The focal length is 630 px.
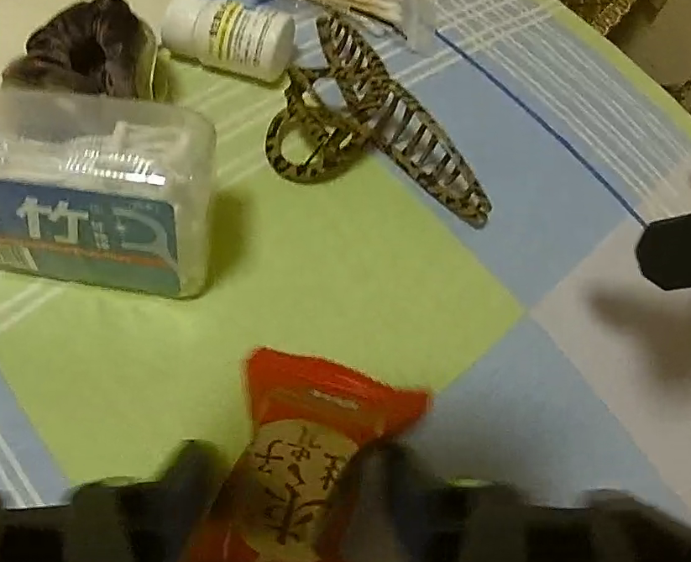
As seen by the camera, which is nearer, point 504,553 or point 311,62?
point 504,553

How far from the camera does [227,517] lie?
0.138 m

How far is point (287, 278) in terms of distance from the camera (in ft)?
0.647

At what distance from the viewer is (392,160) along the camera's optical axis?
0.227m

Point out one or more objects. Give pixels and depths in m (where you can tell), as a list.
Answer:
- red snack packet (311,394): 0.157 m
- white pill bottle (227,36): 0.216 m
- clear floss-pick box (68,196)
- dark scrunchie (84,48): 0.192 m

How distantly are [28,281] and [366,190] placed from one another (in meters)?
0.118

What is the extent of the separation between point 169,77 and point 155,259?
3.87 inches

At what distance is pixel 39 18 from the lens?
235 millimetres

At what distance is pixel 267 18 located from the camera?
0.215 m

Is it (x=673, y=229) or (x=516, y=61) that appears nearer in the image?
(x=673, y=229)

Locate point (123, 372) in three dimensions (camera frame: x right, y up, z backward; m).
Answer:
(-0.064, -0.026, -0.173)

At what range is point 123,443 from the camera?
6.42 inches

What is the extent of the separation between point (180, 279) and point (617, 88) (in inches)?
9.08

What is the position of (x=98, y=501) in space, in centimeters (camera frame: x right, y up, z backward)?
(-3.8, -3.4, -8.8)

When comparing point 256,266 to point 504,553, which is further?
point 256,266

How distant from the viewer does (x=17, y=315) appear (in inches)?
6.85

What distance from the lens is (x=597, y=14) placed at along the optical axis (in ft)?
2.217

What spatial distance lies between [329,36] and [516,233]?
0.103 meters
